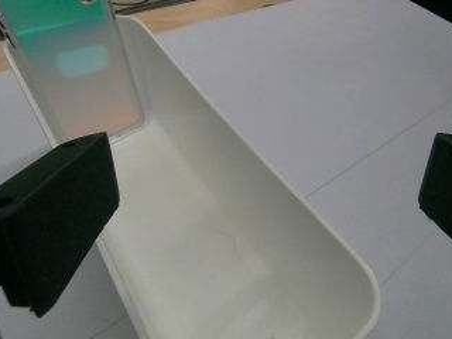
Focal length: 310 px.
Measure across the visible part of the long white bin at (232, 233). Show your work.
True size ≈ 9.7 cm
Edges: (118, 290), (262, 158)
Size in pixels = sqrt((262 - 118)^2 + (290 - 158)^2) = 195 px
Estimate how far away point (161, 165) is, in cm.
27.5
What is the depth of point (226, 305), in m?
0.212
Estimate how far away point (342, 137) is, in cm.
33.2
